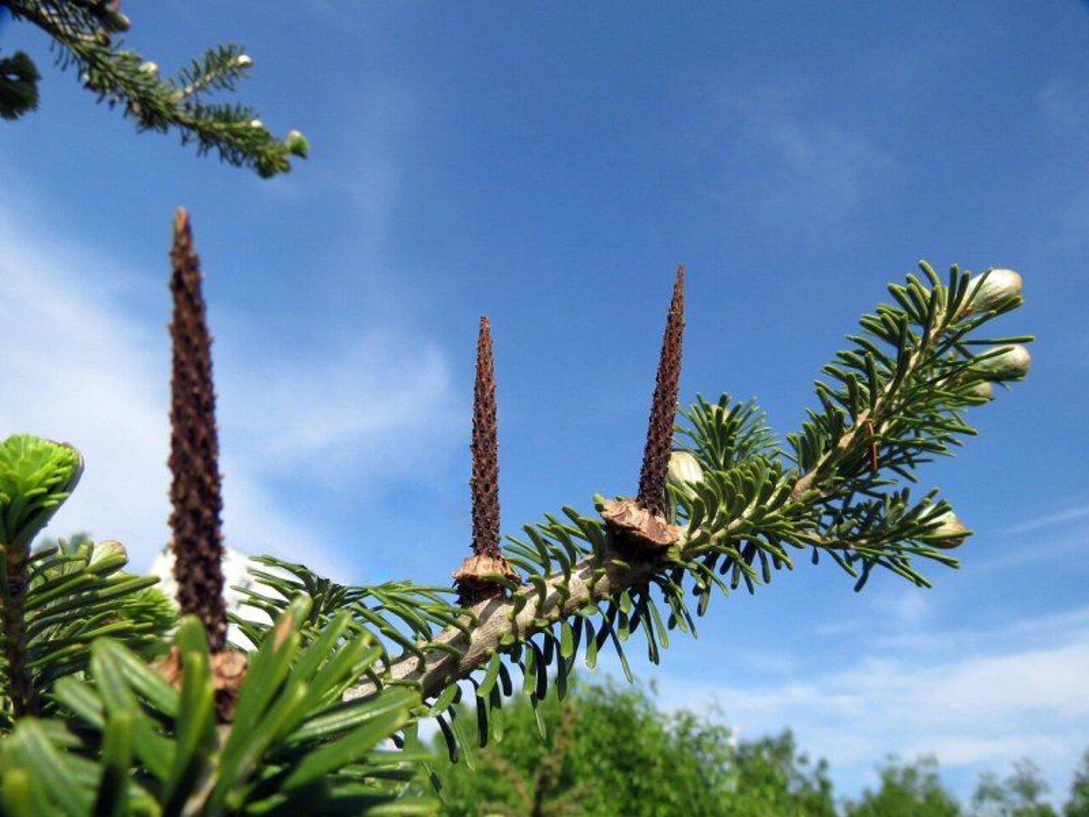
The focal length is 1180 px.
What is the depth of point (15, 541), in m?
0.18
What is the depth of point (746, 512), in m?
0.22
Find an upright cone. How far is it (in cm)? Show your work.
Location: (659, 444)
Opposite edges: (637, 545), (684, 267)
Size in the image = √((684 − 637)² + (545 − 267)²) = 282 px
Real size ≈ 4.9 cm
Distance from the camera = focal length × real size / size in the image = 1180 × 4.9 / 282 = 20.5 cm
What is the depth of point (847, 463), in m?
0.23
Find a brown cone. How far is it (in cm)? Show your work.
Location: (193, 450)
Opposite edges: (181, 209), (214, 650)
Size in the image = √((214 − 181)² + (650 − 209)²) = 442 px
Real size ≈ 5.2 cm
Distance from the camera = focal length × real size / size in the image = 1180 × 5.2 / 442 = 13.9 cm
